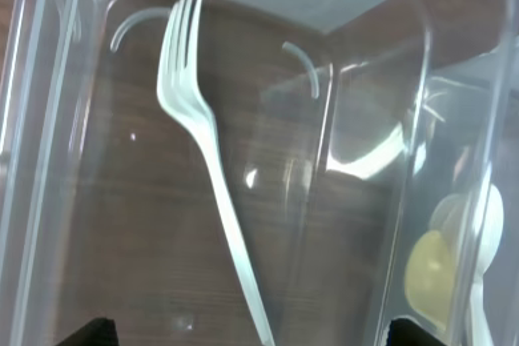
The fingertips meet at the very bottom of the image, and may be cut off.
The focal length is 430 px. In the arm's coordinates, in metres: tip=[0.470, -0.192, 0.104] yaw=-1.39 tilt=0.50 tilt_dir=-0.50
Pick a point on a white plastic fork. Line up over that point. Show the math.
White plastic fork: pixel (185, 107)
Where the gripper would land: (176, 242)
Error right in the image: about 0.004 m
Error up in the image: about 0.062 m
Image right, in the arm's axes = (cos(yaw), sin(yaw)) = (cos(-1.39), sin(-1.39)) = (0.180, -0.984)
Image up, in the arm's axes = (-sin(yaw), cos(yaw)) = (0.984, 0.180)
Move = error right * image right + error up * image up = 0.004 * (0.180, -0.984) + 0.062 * (0.984, 0.180) = (0.062, 0.007) m
Target = tip + move = (0.470, -0.192) + (0.062, 0.007) = (0.532, -0.185) m
Length of the move = sqrt(0.062^2 + 0.007^2) = 0.062 m
Lined up before the move (within 0.02 m)? 0.062 >= 0.02, so no
